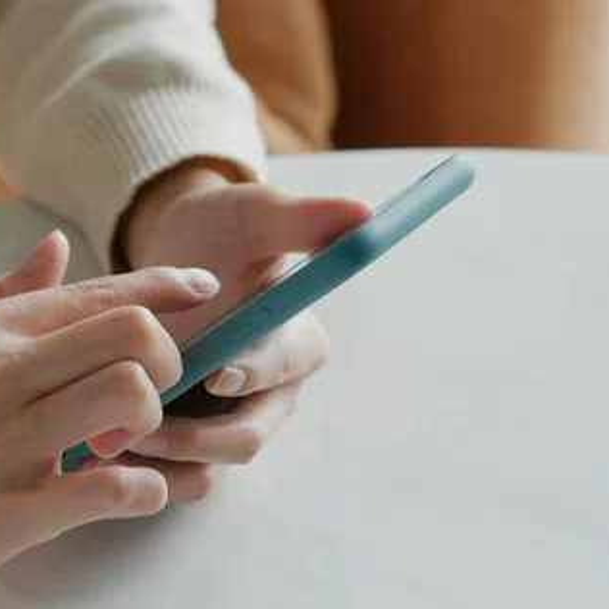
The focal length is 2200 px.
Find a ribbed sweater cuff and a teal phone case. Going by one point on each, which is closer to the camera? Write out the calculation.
Ribbed sweater cuff: at (157, 149), depth ≈ 79.0 cm
Teal phone case: at (309, 282), depth ≈ 62.4 cm
Comparison: 62.4 < 79.0
Answer: teal phone case
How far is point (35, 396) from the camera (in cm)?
59.9
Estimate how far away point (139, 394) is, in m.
0.585
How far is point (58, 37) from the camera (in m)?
0.854
